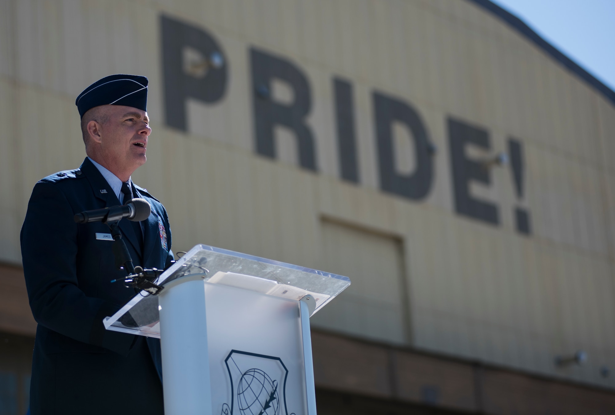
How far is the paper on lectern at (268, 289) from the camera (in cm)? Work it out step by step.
Edges: (213, 275), (325, 300)
Real span parallel to the image plane ≈ 28.9 cm
Span in pixels = √((325 − 213)² + (300 − 275)²) = 115 px
Focal length ≈ 1970 px
Depth = focal length × real span ÷ span in pixels = 1970 × 28.9 ÷ 115 = 495.1 cm
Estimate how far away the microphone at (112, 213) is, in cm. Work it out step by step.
Edges: (74, 215), (150, 211)
Real span parallel to the image plane ≈ 18.8 cm
Span in pixels = √((150 − 74)² + (215 − 211)²) = 76 px
Depth = focal length × real span ÷ span in pixels = 1970 × 18.8 ÷ 76 = 487.3 cm
